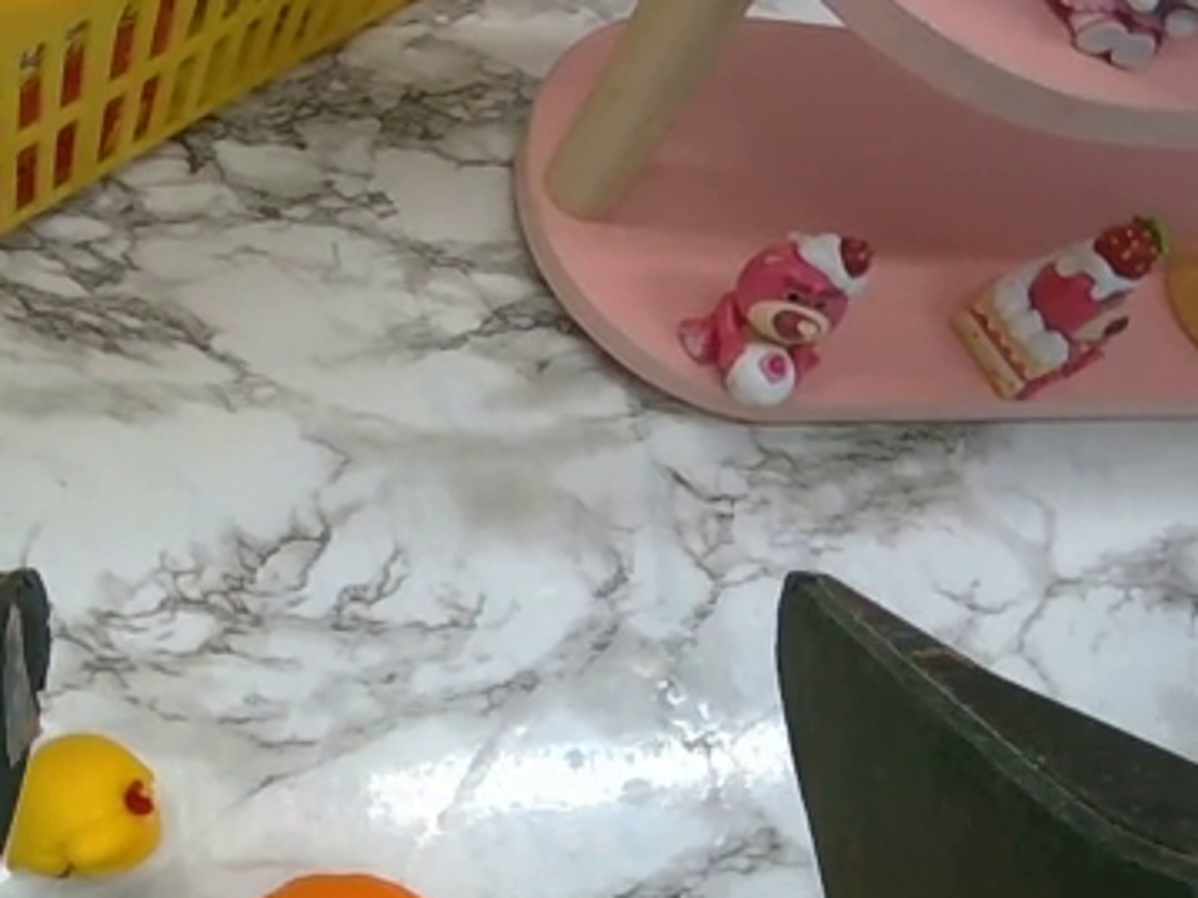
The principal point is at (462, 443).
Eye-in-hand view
[request] What is the 3D position of the small yellow toy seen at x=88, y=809 relative to the camera, given as x, y, z in inches with axes x right, y down, z forward?
[reply] [-3.6, 3.5, 12.6]
[request] x, y, z in inches of the strawberry-topped figurine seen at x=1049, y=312 relative to the camera (x right, y down, z forward)?
[reply] [8.3, -1.9, 18.4]
